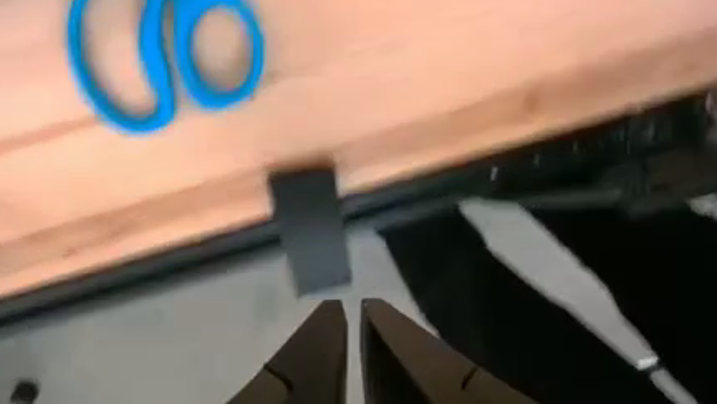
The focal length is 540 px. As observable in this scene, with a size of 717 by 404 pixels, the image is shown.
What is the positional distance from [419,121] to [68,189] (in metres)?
0.133

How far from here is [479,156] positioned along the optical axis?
0.725 feet

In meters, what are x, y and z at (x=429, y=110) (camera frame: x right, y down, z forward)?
(0.026, -0.034, 0.205)

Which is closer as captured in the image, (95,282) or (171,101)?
(171,101)

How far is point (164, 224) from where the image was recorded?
205 mm

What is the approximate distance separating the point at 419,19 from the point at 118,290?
0.522 feet

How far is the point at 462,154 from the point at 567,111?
0.141 feet

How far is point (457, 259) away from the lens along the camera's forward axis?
241 mm

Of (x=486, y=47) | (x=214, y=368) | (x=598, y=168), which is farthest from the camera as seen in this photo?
(x=214, y=368)

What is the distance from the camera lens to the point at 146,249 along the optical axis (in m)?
0.209

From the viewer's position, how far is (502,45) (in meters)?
0.197

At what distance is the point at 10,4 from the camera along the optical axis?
0.153 m

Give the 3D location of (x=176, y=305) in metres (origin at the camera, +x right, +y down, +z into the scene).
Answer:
(-0.080, 0.045, 0.226)

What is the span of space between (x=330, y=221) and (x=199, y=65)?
0.076 m

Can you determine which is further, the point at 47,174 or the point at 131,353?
the point at 131,353

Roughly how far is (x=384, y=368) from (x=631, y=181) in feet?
0.533

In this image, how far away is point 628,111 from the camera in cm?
22.4

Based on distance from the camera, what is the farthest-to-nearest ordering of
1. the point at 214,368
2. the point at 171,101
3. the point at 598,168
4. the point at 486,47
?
1. the point at 214,368
2. the point at 598,168
3. the point at 486,47
4. the point at 171,101

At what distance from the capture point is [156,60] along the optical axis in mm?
166

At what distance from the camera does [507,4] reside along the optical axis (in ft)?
0.623

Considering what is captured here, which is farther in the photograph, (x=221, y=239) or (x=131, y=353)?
(x=131, y=353)

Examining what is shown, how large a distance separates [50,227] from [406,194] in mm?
141

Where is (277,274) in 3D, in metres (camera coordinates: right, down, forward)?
(-0.035, 0.031, 0.226)
